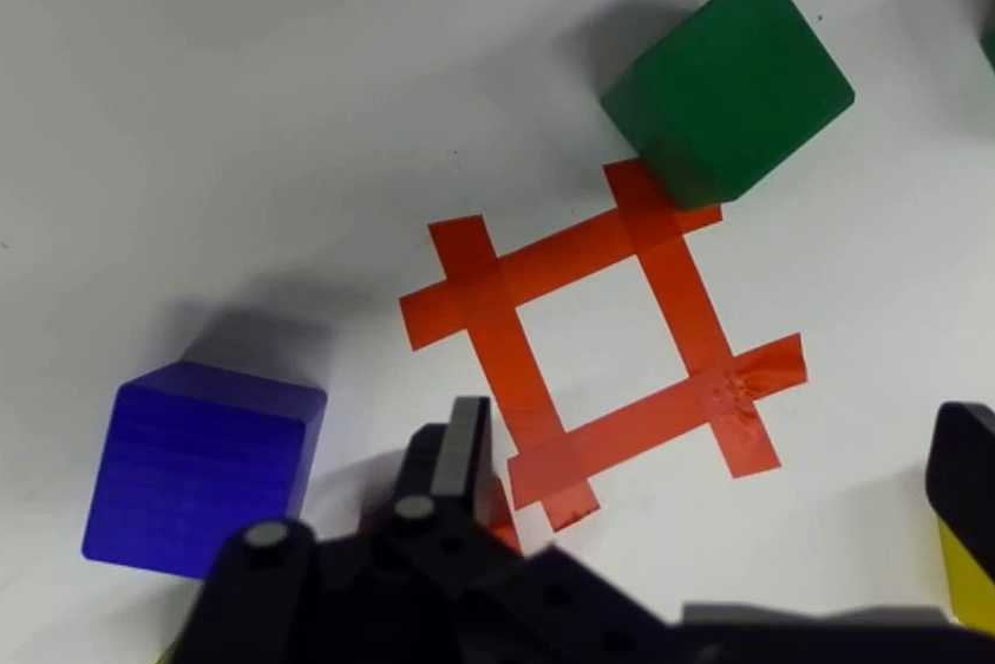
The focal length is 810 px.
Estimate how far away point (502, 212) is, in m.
0.275
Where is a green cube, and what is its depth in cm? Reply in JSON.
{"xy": [739, 82], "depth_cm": 23.1}
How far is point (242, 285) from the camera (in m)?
0.265
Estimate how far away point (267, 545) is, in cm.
10.3
